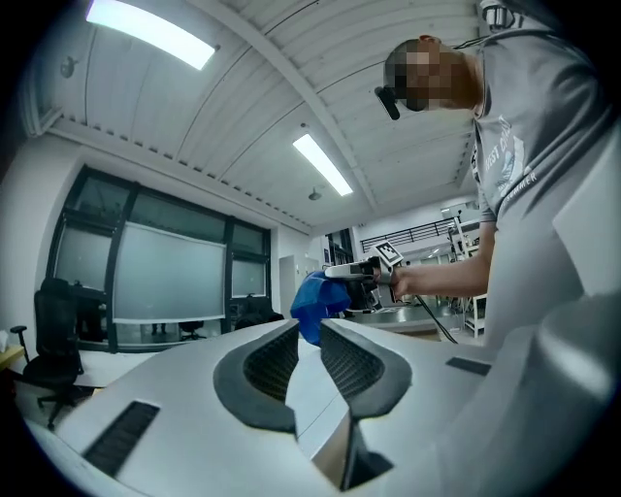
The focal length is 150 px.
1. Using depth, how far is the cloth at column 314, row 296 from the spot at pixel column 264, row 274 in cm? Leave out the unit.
307
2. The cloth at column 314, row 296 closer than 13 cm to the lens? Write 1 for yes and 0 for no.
0
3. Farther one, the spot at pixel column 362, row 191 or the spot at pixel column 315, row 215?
spot at pixel column 315, row 215
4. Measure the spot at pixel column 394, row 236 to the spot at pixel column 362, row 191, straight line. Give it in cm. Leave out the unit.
609
